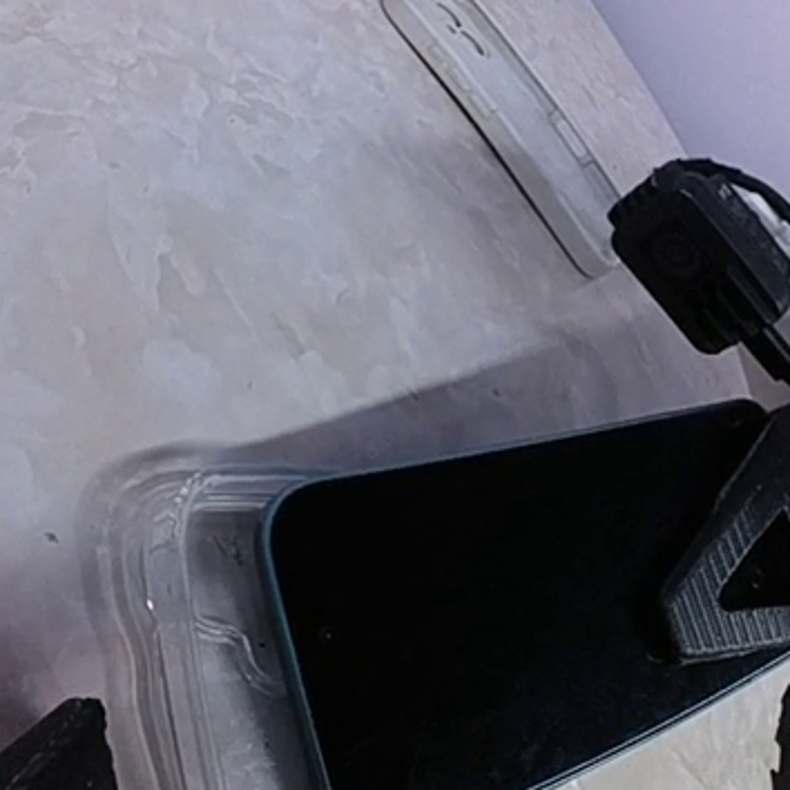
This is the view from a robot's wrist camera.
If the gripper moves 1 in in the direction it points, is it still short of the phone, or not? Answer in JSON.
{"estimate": true}

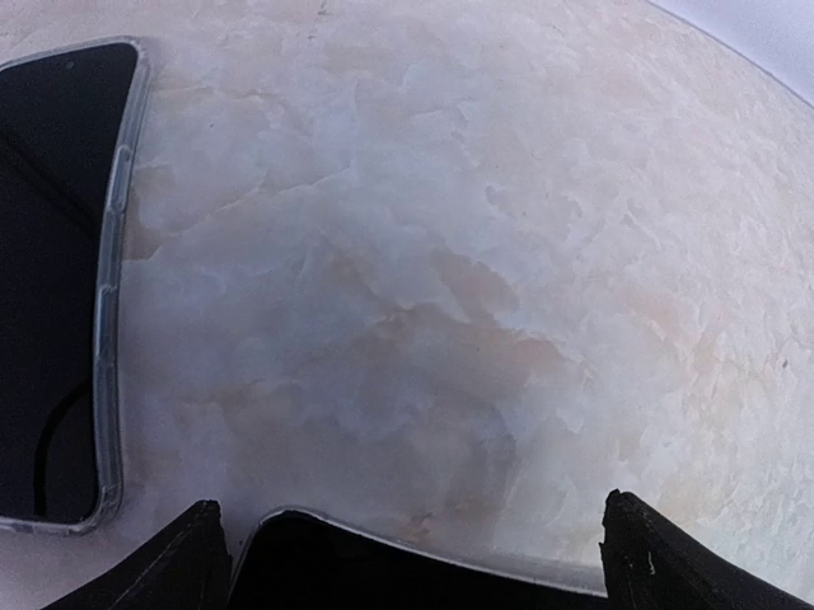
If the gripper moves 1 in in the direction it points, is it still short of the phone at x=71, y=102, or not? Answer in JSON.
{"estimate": true}

